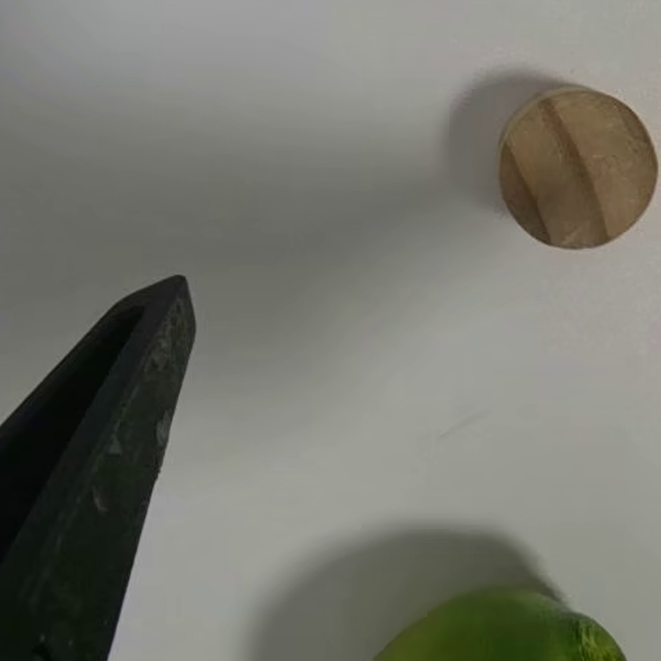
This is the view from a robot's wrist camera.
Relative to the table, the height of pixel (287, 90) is 0.0 centimetres.
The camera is 20.4 centimetres above the table.
